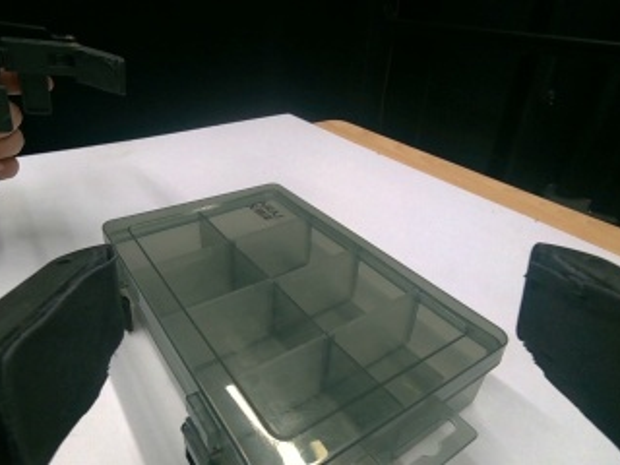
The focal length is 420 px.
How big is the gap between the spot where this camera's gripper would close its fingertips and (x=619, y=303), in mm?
64

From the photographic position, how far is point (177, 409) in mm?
202

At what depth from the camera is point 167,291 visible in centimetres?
20.7

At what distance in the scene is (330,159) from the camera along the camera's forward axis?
498mm

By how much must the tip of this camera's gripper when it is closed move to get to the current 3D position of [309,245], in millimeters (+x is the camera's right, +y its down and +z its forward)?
(-2, 0, 190)

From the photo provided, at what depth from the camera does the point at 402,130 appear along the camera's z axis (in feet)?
5.198

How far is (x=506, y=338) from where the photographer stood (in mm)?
197

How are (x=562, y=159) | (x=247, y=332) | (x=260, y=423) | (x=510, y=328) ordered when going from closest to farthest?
(x=260, y=423), (x=247, y=332), (x=510, y=328), (x=562, y=159)

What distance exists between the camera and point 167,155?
1.596 feet

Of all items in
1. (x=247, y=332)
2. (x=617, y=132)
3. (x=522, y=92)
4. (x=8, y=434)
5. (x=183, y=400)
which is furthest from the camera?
(x=617, y=132)

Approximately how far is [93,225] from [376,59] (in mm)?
1189

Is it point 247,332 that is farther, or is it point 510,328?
point 510,328

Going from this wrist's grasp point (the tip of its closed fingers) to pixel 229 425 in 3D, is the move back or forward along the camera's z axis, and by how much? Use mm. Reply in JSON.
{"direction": "forward", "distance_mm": 34}

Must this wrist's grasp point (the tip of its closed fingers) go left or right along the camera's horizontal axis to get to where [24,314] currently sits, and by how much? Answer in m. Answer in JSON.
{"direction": "left", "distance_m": 0.042}

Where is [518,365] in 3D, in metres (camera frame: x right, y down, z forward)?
(0.117, 0.075, 0.245)

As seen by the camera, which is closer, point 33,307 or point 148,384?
point 33,307

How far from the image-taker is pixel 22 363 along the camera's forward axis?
5.4cm

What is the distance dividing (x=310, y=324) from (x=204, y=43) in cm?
78.8

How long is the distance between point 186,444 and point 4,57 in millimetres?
271

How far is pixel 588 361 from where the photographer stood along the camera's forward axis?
7.6 centimetres

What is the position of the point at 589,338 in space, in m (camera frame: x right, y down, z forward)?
(0.048, 0.018, 0.075)

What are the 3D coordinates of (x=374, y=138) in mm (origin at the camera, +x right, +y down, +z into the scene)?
(96, -141, 641)

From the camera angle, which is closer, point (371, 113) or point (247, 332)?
point (247, 332)

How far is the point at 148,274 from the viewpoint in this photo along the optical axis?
21.8 centimetres

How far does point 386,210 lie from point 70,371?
351 mm

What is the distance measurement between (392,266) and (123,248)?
15.6 cm

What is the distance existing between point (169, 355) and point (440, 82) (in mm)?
1475
